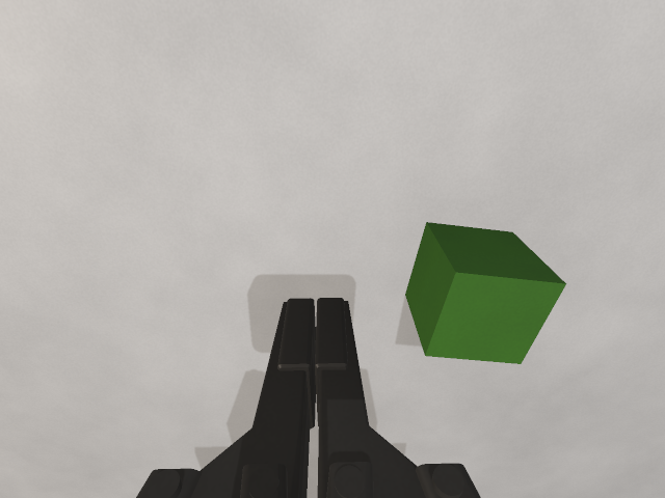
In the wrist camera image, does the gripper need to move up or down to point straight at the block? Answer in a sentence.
For the fingers to point right at the block, the wrist-cam view says move up.
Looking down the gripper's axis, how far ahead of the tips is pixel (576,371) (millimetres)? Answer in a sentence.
Pixel (576,371) lies ahead of the gripper tips, along the gripper axis, by 31 mm.
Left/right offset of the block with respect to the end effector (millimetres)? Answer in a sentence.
The lateral offset of the block from the gripper fingertips is 45 mm right.
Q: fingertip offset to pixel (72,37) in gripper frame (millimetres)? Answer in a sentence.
The move that takes the tool tip to pixel (72,37), in its own frame, is 64 mm left, 71 mm up and 35 mm forward.
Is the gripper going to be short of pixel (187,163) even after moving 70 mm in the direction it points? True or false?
False
